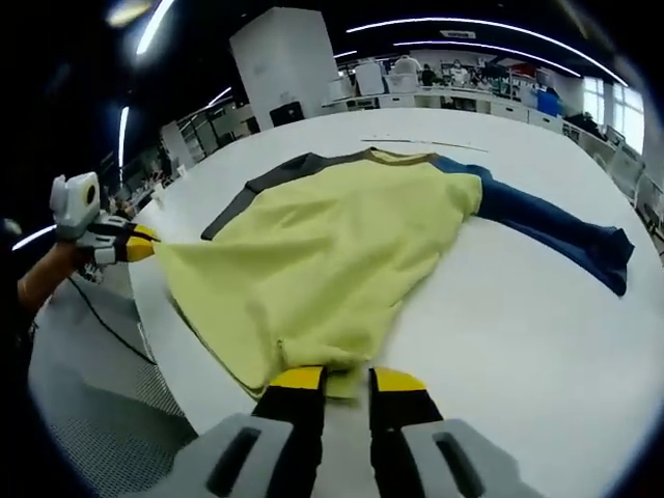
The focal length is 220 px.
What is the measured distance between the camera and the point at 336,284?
0.150 meters

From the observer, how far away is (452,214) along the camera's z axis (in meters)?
0.188

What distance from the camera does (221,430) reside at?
0.048m

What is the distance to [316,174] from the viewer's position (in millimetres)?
348

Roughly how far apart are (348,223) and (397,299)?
8.4 centimetres

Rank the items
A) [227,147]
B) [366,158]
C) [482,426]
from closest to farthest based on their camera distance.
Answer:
1. [482,426]
2. [366,158]
3. [227,147]

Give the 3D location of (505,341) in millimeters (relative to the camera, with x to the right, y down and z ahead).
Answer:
(110, 51, 110)

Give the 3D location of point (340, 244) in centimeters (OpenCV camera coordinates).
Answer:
(-0.2, -1.7, 17.7)

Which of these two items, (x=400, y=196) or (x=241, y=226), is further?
(x=241, y=226)

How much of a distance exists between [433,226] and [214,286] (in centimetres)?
20.7

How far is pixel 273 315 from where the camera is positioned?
0.150 metres

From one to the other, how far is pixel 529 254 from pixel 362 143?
0.426 metres

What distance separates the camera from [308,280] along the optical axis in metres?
0.162

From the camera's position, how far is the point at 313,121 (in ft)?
3.078

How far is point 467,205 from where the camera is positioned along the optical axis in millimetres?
192

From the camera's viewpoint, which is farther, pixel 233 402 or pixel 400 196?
pixel 400 196

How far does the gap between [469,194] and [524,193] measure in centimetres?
9.7
